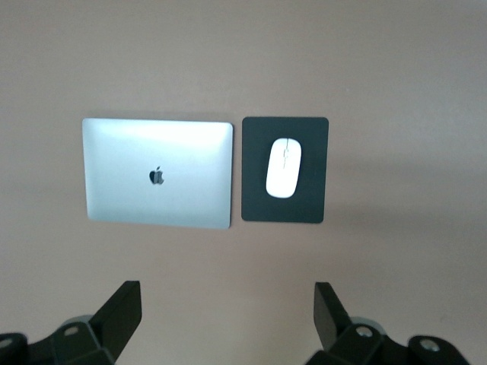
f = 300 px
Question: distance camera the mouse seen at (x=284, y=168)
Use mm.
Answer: 558 millimeters, roughly.

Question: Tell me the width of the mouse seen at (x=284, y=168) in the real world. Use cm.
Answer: Maybe 6.1 centimeters.

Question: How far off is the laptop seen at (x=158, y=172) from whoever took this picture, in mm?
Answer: Roughly 592 millimeters.

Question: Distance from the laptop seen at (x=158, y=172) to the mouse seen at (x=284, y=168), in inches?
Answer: Looks like 9.9 inches.

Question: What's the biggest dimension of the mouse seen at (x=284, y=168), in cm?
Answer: It comes to about 11.5 centimeters.

